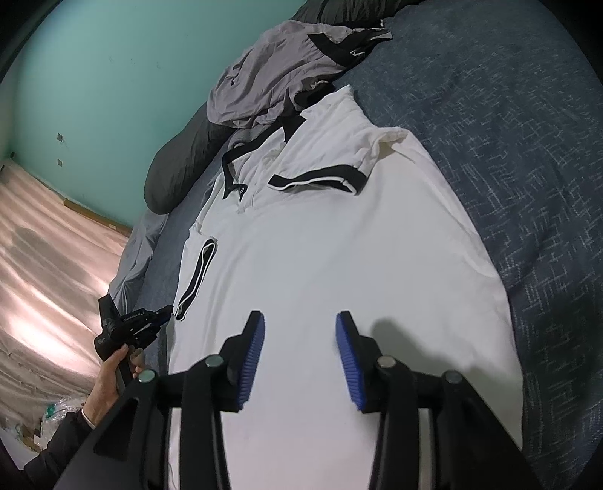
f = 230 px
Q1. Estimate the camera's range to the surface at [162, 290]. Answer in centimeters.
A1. approximately 58.3 centimeters

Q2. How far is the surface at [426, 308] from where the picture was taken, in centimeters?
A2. approximately 11.1 centimeters

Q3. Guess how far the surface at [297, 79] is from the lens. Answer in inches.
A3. approximately 15.0 inches

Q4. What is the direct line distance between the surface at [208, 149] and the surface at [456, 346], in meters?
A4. approximately 0.923 meters

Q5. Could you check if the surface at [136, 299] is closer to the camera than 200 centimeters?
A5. yep

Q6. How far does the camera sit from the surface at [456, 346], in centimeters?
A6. approximately 9.0 centimeters

